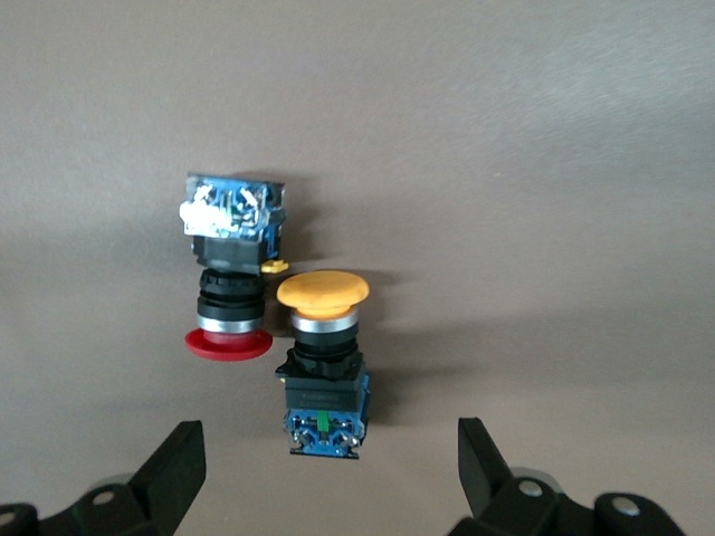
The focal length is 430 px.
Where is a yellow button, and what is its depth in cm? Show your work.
Position in the image: (324, 295)
Endpoints: (277, 295), (366, 295)
Apparent size = 366 - 277 = 89 px
True size ≈ 3.7 cm
Distance = focal length * true size / apparent size = 430 * 3.7 / 89 = 17.9 cm
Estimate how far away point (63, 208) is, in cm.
21.7
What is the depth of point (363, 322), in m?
0.210
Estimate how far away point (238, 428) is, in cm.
23.2
